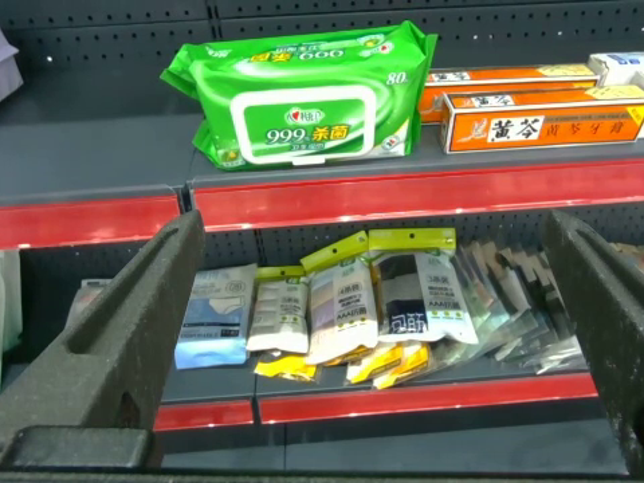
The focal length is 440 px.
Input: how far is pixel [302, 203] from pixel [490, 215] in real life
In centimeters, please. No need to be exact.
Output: 53 centimeters or so.
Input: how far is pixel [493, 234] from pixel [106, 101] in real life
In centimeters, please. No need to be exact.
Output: 68 centimeters or so.
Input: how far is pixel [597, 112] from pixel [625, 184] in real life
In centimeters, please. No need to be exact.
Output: 8 centimeters or so.
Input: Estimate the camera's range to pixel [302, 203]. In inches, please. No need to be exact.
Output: 16 inches from the camera.
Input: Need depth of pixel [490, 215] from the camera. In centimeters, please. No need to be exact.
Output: That's 82 centimeters.
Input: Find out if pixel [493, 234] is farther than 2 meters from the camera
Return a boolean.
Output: false
